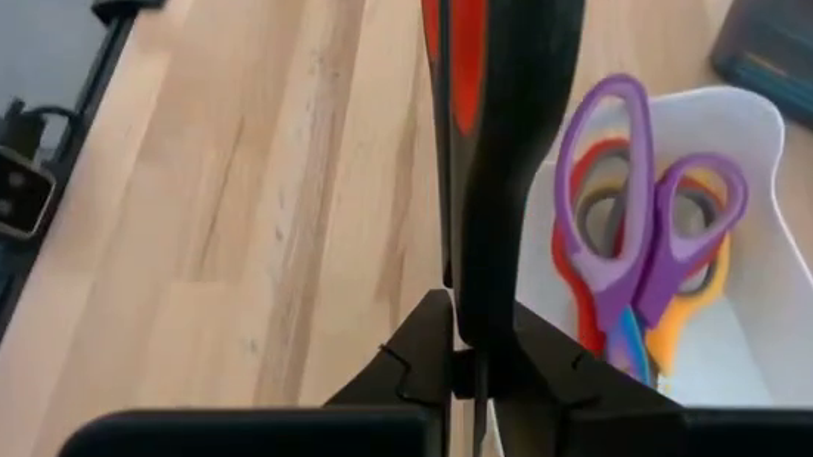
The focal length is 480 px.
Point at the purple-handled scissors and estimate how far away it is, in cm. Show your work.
Position in the image: (635, 279)
Edge pixels: (555, 184), (700, 264)
Size in pixels = √((700 - 555)² + (264 - 184)²) = 166 px
Actual size ≈ 6.7 cm
Depth = focal length × actual size / size in pixels = 480 × 6.7 / 166 = 19.4 cm
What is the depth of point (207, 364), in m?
0.256
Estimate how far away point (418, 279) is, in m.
0.263
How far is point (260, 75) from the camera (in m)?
0.334
